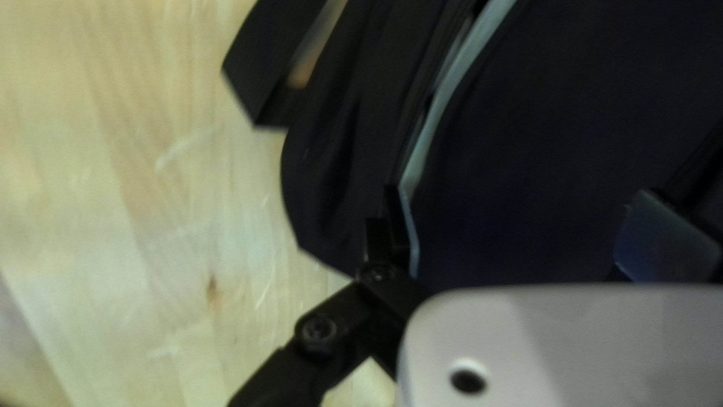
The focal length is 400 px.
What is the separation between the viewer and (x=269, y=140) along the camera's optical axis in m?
0.220

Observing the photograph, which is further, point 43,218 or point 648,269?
point 43,218

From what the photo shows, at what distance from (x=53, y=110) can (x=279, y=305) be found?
180 millimetres

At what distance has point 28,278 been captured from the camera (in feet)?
0.626

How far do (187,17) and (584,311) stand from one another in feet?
0.598

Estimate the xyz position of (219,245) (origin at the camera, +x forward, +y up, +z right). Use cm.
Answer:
(23.6, -2.8, -8.1)

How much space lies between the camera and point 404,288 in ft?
0.326

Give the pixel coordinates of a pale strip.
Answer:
(452, 86)

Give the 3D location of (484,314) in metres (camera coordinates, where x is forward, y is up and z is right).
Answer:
(0.075, -0.022, 0.024)

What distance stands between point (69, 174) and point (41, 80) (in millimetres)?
42

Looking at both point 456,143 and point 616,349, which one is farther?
point 456,143

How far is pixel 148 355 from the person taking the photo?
0.813 feet

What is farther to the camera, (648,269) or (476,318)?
(648,269)

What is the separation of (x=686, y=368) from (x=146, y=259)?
0.227 m

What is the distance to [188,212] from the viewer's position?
0.216 m

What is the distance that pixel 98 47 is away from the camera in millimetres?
162

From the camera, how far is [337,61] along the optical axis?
0.200 metres

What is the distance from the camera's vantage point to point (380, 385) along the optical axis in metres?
0.415
